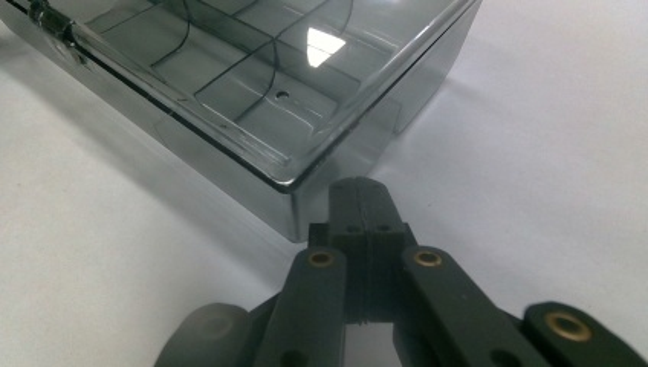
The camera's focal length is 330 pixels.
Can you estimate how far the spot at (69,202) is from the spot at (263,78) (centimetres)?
9.4 cm

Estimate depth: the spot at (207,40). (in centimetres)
17.2 cm

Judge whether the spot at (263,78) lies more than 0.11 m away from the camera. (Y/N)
Y

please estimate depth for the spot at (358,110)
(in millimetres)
89 mm

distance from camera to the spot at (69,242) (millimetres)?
115 mm

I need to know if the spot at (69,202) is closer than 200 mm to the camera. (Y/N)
Y

